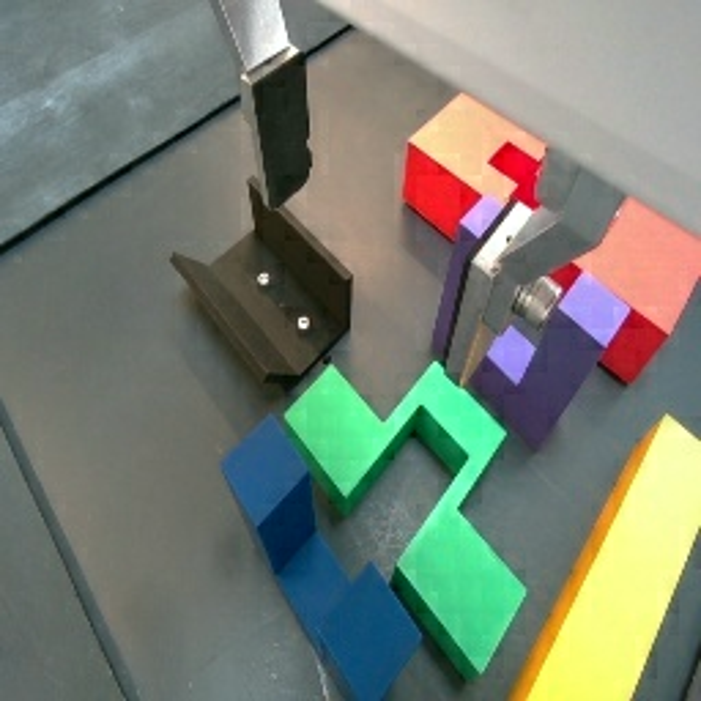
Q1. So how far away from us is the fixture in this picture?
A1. It's 36.0cm away.

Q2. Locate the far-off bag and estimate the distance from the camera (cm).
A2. No far-off bag in view, so I can't say.

